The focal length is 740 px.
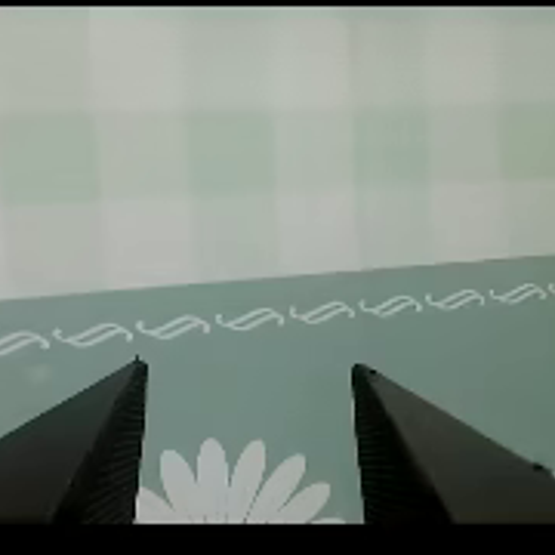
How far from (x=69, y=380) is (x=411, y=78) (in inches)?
8.28

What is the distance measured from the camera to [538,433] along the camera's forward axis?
14.94 inches

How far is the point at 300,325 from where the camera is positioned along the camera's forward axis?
0.341 metres

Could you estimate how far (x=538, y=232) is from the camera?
376mm

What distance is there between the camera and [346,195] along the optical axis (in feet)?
1.135

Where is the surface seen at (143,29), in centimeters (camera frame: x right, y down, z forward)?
(-5.8, -10.7, 31.9)

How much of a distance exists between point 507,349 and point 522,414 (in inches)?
1.36

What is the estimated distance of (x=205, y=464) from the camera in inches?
12.98

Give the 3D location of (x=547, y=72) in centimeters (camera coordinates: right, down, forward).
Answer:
(13.6, -10.3, 37.6)

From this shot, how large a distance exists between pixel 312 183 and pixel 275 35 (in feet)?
0.226

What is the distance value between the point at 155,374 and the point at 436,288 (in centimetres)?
14.0

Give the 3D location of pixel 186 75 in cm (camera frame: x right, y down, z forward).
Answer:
(-4.0, -8.9, 32.4)

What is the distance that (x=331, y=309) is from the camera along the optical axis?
1.132 ft

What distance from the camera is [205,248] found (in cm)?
32.8

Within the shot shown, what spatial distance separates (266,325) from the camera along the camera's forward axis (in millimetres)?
336

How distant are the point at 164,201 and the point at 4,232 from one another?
0.068 meters

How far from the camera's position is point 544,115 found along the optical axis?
37.6 cm
